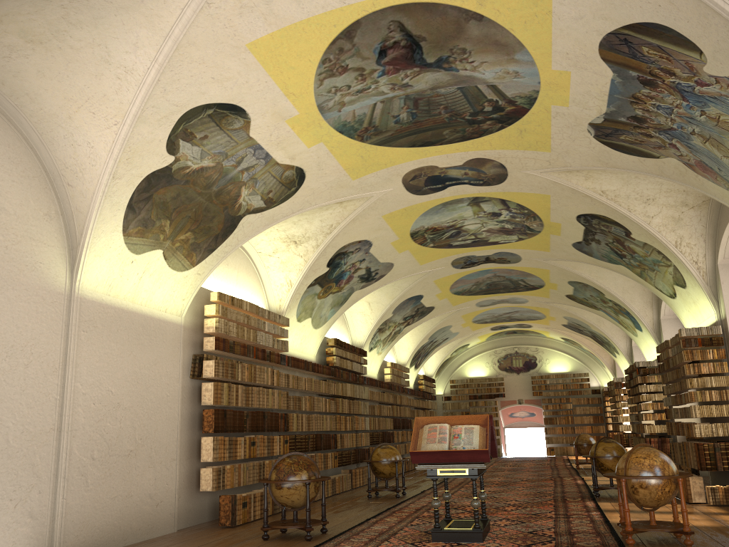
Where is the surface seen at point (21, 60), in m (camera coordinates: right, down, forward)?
(-4.57, -3.01, 8.42)

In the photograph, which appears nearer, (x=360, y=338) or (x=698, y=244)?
(x=698, y=244)

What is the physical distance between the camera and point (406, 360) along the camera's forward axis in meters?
32.1

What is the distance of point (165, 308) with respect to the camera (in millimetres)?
12458

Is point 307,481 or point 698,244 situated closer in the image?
point 307,481

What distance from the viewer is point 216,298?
13.5 meters

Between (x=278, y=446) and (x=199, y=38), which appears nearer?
(x=199, y=38)

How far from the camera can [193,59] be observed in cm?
891

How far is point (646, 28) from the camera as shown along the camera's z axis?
323 inches

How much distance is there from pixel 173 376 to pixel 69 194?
422 centimetres

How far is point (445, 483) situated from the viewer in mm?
11256

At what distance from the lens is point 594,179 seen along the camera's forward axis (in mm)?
13936

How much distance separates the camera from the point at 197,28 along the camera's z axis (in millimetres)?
8440

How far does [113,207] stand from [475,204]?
952 centimetres

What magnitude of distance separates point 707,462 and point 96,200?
521 inches

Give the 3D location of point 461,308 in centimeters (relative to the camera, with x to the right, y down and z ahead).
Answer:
(457, 106, 2968)

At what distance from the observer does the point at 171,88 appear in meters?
9.21

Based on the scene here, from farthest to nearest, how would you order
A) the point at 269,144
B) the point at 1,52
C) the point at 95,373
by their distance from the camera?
the point at 269,144, the point at 95,373, the point at 1,52

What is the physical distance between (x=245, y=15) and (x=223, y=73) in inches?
44.4

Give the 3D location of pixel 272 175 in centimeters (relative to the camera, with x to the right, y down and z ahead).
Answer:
(-182, -218, 1246)

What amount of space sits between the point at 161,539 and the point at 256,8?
29.4 ft

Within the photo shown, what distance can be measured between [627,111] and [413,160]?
4682mm

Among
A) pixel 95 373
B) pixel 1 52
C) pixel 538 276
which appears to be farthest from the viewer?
pixel 538 276
